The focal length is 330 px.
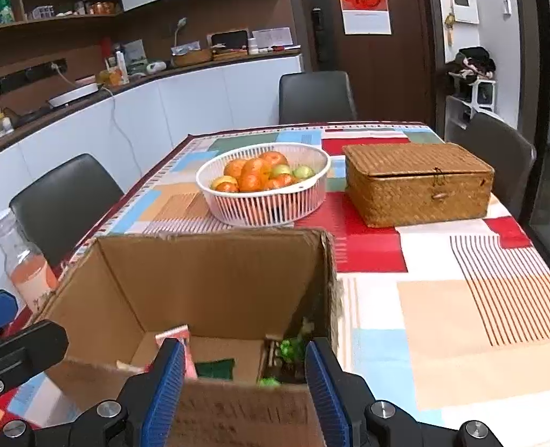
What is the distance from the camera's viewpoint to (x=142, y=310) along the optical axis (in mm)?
355

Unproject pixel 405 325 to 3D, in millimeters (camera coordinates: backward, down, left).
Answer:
(-357, 116, -156)

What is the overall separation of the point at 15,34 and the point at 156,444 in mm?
1886

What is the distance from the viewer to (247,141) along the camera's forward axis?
3.476 feet

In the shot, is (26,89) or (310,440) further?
(26,89)

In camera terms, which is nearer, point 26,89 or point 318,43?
point 26,89

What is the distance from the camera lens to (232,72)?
1843 millimetres

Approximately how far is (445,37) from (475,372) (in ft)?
7.417

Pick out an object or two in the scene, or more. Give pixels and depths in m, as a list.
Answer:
- green lollipop (290, 349): 0.289 m

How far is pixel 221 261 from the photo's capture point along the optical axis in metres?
0.298

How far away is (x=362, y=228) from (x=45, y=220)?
0.803 metres

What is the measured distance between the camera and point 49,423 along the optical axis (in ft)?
0.871

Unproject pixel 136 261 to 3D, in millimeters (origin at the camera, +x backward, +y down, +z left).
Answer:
(-313, 36, 139)

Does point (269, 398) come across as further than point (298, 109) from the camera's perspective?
No

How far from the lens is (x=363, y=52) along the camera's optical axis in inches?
82.20

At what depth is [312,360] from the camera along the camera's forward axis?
109 millimetres

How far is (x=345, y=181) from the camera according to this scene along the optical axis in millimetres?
701

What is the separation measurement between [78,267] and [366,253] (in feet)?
1.247
